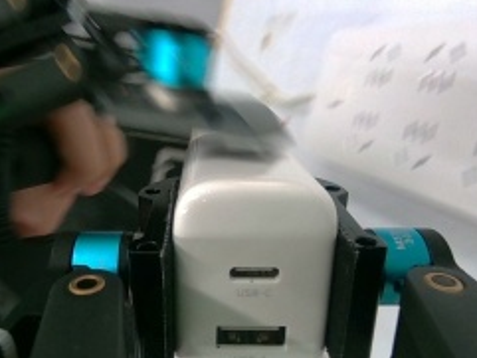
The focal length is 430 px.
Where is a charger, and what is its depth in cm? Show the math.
Pixel: (256, 212)
Edge pixels: (176, 271), (328, 285)
Apparent span = √((328 − 176)² + (285 − 271)²) = 153 px
True span ≈ 2.9 cm
Depth = focal length × true span ÷ apparent span = 430 × 2.9 ÷ 153 = 8.2 cm
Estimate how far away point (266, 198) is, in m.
0.08
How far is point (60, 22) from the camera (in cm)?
10.3
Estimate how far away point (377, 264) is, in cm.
7.5
